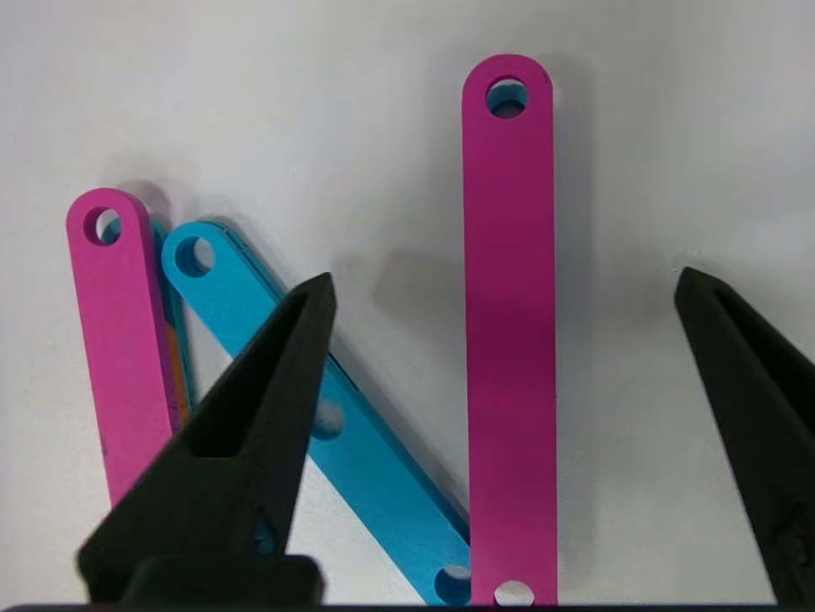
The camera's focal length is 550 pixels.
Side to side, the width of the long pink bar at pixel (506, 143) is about 1.9 centimeters.
